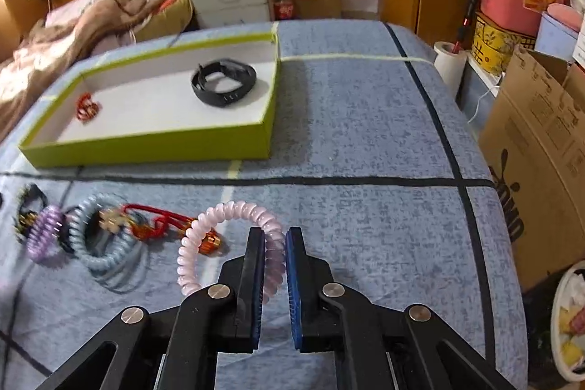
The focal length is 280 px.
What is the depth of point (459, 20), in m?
0.74
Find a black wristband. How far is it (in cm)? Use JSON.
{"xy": [232, 69], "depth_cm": 26.0}
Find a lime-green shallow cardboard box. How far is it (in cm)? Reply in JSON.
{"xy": [151, 116], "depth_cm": 25.0}
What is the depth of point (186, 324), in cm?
6.2
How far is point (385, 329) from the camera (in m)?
0.06
